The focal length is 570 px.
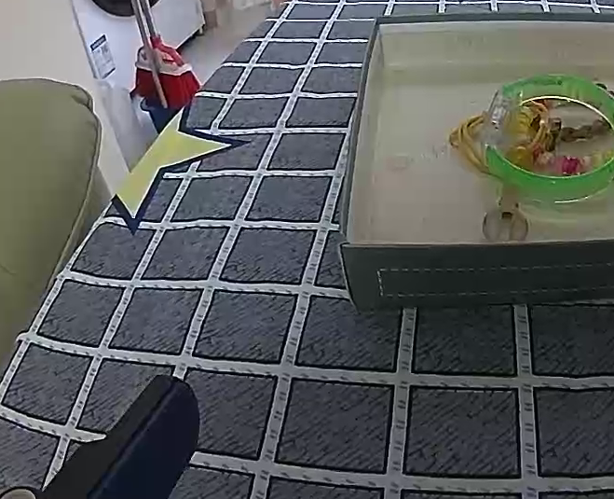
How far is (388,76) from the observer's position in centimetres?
35.2

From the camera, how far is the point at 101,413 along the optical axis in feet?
0.70

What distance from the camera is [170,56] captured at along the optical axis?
126.1 cm

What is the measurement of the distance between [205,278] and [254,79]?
178 millimetres

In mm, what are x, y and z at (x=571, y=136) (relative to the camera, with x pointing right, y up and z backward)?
(133, 57, -266)

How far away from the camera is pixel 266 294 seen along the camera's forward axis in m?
0.24

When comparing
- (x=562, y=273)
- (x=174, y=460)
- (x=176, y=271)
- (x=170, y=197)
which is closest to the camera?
(x=174, y=460)

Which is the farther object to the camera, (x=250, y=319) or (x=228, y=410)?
(x=250, y=319)

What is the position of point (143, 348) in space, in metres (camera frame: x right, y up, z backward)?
(-0.070, -0.041, -0.233)

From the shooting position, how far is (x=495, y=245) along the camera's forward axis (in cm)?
18.9

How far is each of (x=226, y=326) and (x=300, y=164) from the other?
108 millimetres

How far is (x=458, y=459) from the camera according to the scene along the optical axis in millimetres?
173

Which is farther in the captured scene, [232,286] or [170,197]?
[170,197]

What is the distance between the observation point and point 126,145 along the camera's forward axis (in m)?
1.27

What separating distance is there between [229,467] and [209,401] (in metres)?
0.03

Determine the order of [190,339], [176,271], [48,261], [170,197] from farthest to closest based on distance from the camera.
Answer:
[48,261], [170,197], [176,271], [190,339]

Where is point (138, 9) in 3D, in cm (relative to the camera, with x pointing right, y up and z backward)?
(-40.4, 52.4, -118.9)

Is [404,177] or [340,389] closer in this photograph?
[340,389]

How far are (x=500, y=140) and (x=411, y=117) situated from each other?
0.07 meters

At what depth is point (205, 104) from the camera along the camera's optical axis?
365 mm

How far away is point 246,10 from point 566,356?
6.543 feet

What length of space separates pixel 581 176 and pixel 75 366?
237mm

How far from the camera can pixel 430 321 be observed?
215 mm
